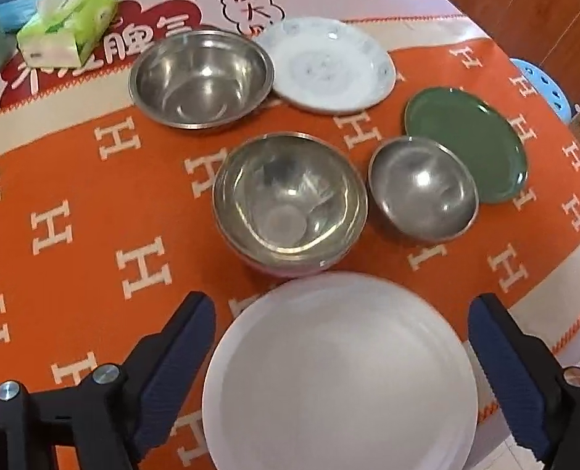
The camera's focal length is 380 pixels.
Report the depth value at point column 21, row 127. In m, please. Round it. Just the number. 0.36
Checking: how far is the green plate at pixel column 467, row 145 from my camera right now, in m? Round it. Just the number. 0.42
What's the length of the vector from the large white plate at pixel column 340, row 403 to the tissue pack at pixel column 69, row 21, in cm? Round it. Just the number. 51
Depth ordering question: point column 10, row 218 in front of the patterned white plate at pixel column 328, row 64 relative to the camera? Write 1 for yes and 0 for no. 1
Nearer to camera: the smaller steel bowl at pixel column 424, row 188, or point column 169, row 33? smaller steel bowl at pixel column 424, row 188
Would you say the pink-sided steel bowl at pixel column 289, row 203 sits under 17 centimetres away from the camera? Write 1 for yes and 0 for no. 0
